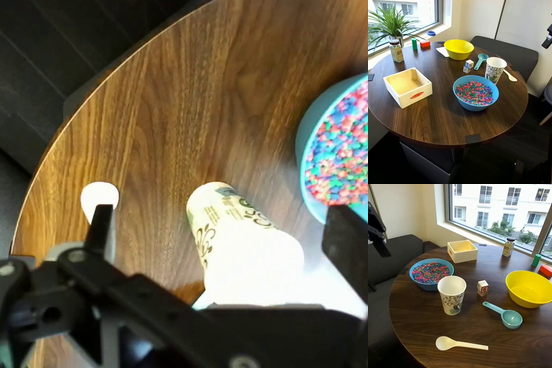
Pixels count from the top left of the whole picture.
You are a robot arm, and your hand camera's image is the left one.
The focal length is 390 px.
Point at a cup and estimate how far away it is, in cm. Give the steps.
Pixel: (222, 224)
Endpoints: (196, 247), (296, 239)
Span in pixels = sqrt((296 - 196)**2 + (247 - 239)**2) = 100 px
Actual span ~ 8.7 cm
Depth = focal length * actual span / span in pixels = 390 * 8.7 / 100 = 33.9 cm
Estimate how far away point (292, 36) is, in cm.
36.5
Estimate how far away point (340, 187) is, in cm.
41.0
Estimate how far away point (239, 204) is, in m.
0.37
